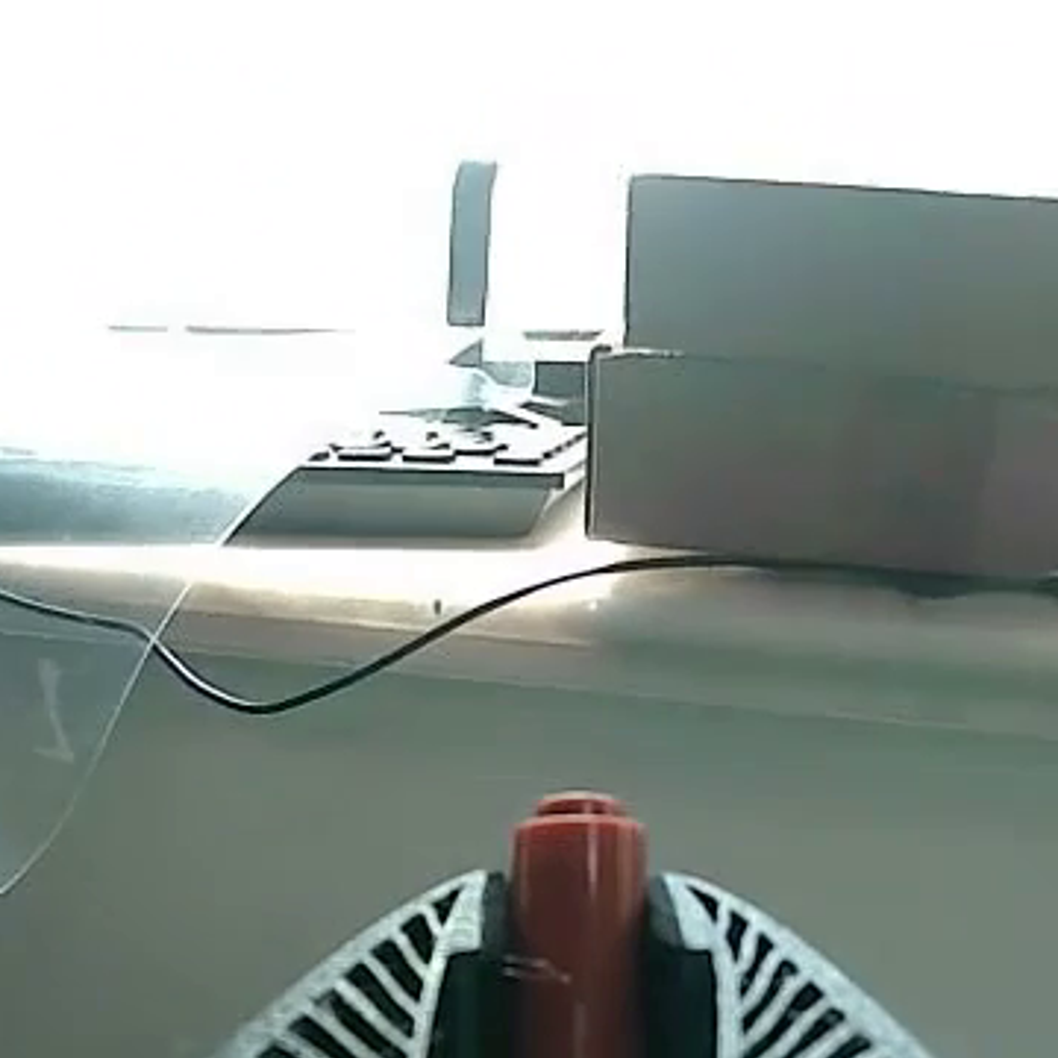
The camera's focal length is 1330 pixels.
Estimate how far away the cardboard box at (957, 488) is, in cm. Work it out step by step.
True size ≈ 4.8 cm
Endpoints: (953, 572), (963, 384)
Size in pixels = sqrt((963 - 953)^2 + (572 - 384)^2) = 188 px
Distance from the camera = focal length * true size / size in pixels = 1330 * 4.8 / 188 = 34.0 cm
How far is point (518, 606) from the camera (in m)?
0.355
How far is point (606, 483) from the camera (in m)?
0.359
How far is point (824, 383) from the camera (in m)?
0.337
